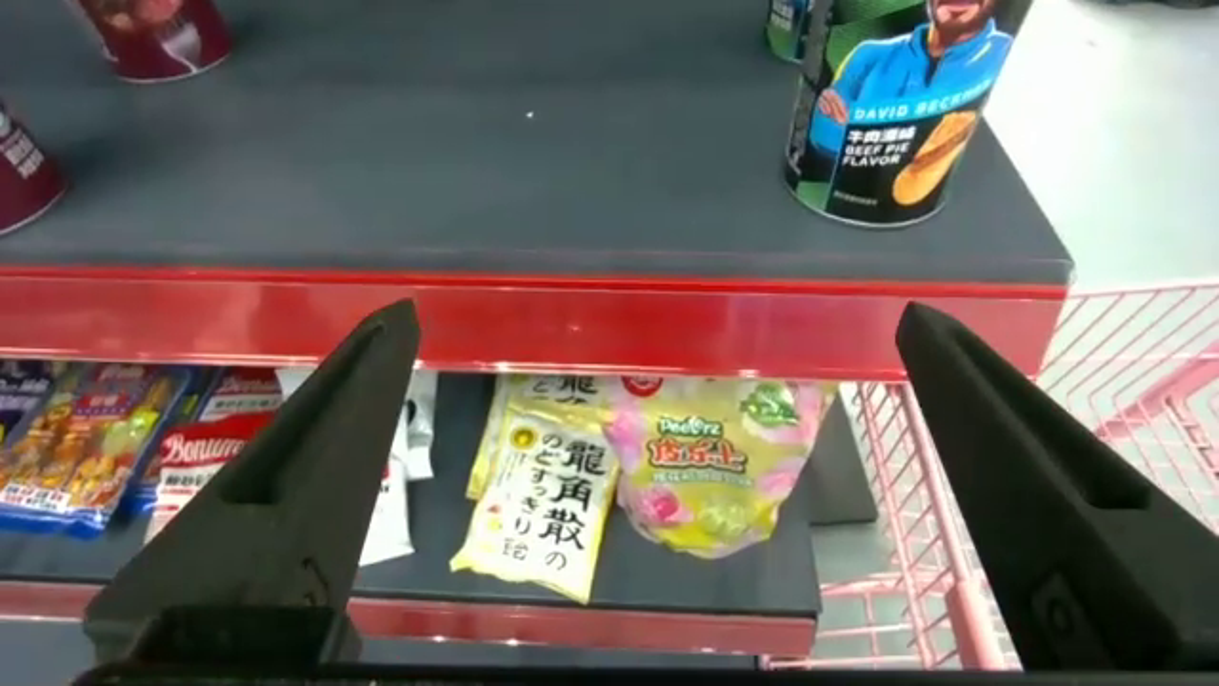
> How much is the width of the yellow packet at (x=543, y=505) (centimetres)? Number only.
11.5
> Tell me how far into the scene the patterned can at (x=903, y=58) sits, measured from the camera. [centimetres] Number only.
19.2
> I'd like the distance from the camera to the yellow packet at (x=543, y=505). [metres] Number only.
0.587
